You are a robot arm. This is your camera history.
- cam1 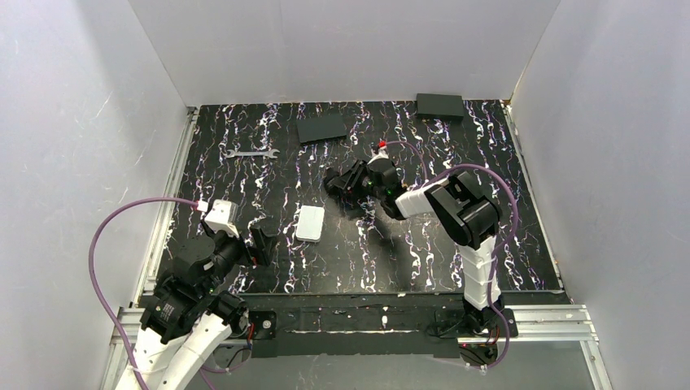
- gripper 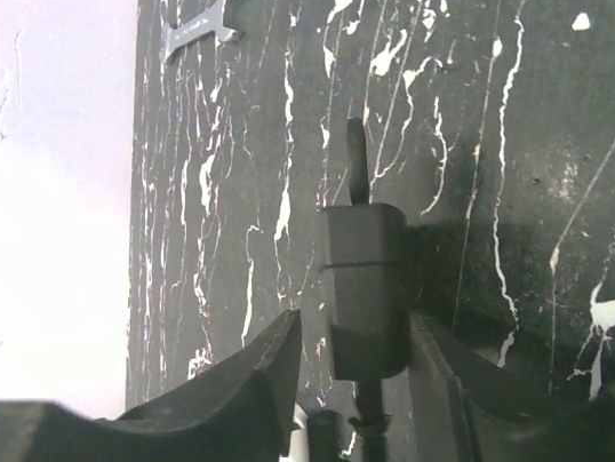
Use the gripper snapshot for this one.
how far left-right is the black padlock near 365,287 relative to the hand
Measured left/right from the fingertips, the black padlock near 365,287 sits 0.4 inches right.
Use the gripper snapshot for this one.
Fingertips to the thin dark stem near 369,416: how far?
Distance from the fingertips to the thin dark stem near 369,416: 1.2 inches.
